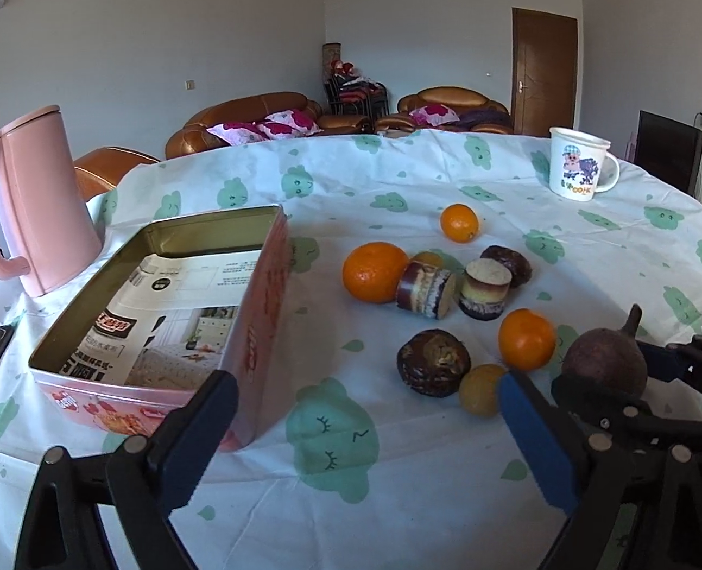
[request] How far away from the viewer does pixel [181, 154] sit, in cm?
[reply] About 219.8 cm.
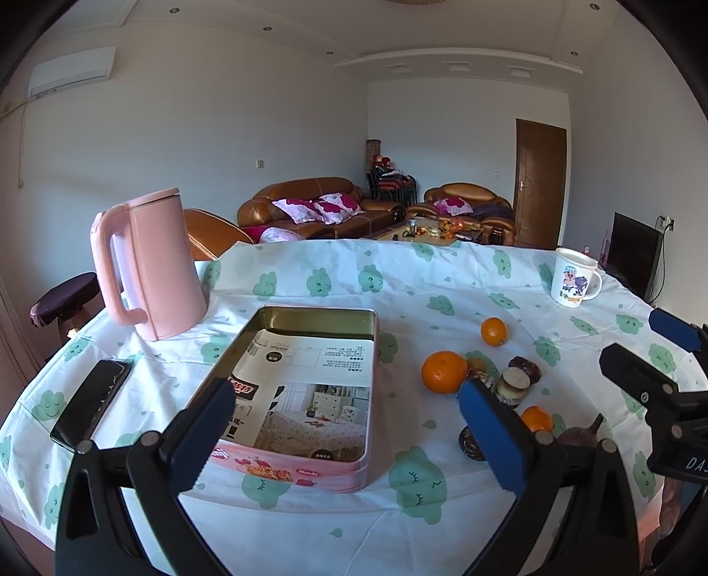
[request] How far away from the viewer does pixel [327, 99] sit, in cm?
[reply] About 314.2 cm.
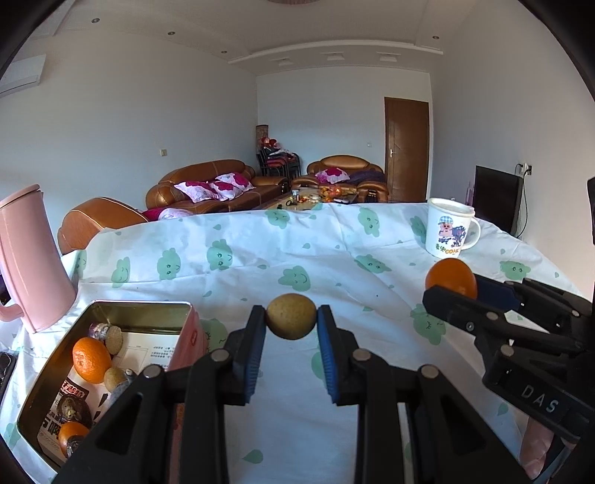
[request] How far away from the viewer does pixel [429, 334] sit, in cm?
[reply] About 19.8 cm.
